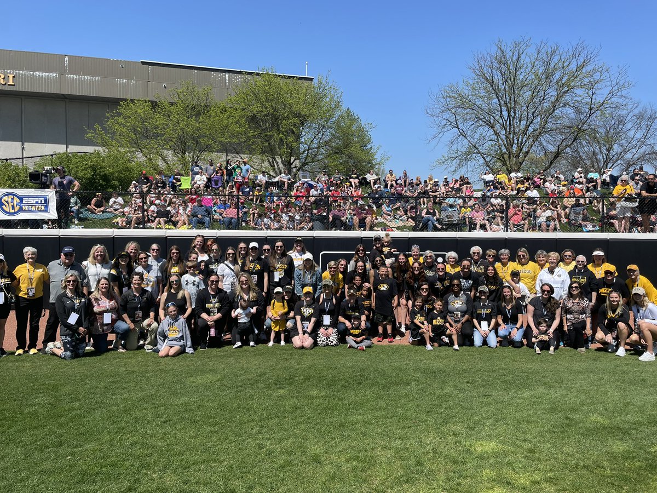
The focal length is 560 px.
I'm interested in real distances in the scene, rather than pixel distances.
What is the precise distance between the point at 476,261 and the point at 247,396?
5647mm

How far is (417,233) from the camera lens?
45.7 ft

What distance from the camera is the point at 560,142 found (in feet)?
103

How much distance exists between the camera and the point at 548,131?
31406 millimetres

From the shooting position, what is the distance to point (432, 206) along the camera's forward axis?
1427cm

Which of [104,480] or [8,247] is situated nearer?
[104,480]

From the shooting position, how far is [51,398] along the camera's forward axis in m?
6.49

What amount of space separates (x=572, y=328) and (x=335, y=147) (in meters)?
29.4

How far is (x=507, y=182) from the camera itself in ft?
71.3

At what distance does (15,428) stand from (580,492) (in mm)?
5223

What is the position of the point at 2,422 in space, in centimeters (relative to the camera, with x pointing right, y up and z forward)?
(-334, -181, 571)

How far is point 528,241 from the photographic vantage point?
552 inches

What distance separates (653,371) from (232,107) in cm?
3138

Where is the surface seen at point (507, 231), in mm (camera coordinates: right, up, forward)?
(4525, 367, 14094)

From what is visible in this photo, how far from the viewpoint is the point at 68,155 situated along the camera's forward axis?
29.4 metres

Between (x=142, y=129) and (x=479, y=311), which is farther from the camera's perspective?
(x=142, y=129)

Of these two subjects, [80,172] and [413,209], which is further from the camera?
[80,172]

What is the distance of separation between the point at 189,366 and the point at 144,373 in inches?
26.1

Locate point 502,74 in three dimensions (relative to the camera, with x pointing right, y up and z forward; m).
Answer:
(9.97, 9.88, 31.94)

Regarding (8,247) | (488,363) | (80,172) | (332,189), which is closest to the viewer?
(488,363)

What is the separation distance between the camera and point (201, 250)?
10.5 meters

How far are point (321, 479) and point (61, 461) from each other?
7.44ft

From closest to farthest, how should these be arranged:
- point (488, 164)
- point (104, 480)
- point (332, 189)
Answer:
point (104, 480)
point (332, 189)
point (488, 164)
